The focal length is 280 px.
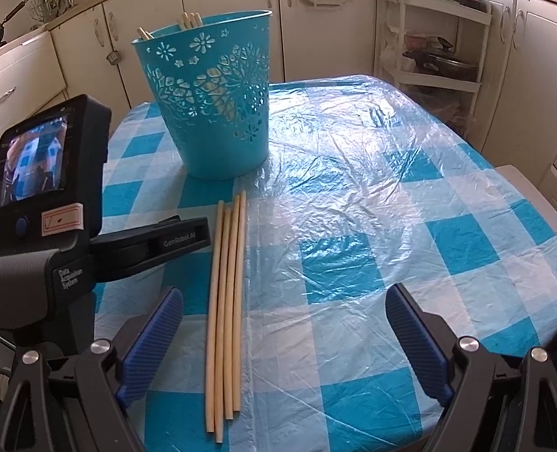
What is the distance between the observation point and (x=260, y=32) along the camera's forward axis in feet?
0.63

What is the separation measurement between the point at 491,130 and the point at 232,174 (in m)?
0.97

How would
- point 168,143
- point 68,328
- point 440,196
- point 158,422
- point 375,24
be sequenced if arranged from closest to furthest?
point 68,328
point 158,422
point 440,196
point 168,143
point 375,24

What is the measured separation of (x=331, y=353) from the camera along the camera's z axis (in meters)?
0.15

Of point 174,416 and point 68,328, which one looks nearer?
point 68,328

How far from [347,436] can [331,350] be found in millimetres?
56

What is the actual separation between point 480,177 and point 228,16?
331 millimetres

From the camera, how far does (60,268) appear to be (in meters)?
0.08

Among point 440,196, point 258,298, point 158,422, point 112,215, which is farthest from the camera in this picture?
point 112,215

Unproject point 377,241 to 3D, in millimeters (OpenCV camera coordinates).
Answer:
(78, 13, 210)

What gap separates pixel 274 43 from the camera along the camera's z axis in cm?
89.9

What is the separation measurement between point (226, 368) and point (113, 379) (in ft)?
0.32

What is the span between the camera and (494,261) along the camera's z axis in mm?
176

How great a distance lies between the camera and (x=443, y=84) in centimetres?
73.6

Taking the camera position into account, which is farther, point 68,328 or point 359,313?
point 359,313

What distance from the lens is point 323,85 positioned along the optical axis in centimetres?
43.1

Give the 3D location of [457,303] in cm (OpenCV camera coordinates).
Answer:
(12.6, 5.7, 16.1)

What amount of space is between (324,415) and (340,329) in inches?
2.25

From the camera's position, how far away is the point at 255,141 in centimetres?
26.9

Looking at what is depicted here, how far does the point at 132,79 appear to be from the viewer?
0.99 meters

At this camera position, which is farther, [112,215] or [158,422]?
[112,215]

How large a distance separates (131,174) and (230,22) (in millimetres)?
221

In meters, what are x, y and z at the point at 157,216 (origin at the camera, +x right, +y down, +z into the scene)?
(-0.118, -0.009, 0.253)
